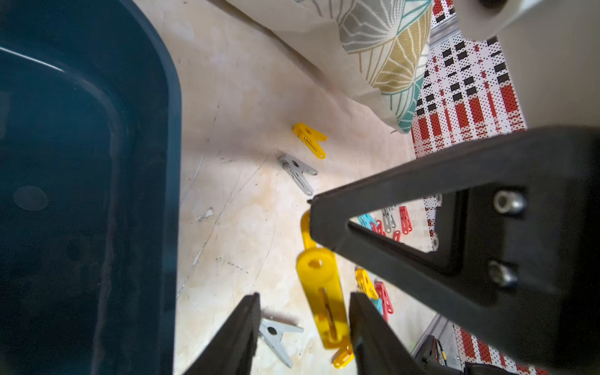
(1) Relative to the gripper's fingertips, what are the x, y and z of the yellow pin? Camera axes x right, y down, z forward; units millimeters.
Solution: (6, -16, -13)
